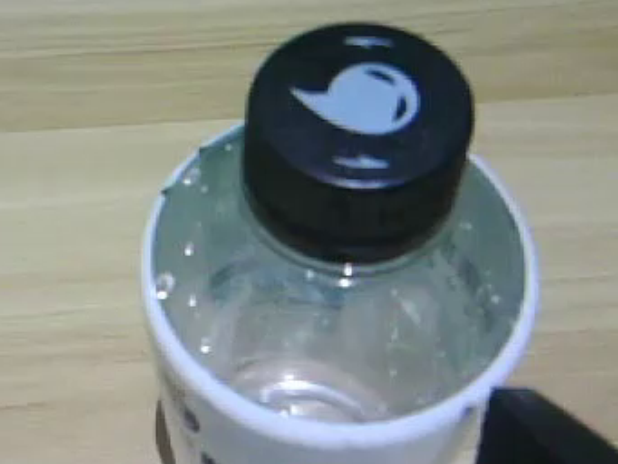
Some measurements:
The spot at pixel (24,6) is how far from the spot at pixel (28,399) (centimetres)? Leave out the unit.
17.9
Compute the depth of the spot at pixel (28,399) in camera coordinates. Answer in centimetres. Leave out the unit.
28.0
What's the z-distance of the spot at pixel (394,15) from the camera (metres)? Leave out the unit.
0.379
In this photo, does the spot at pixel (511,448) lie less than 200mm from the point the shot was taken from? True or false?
True
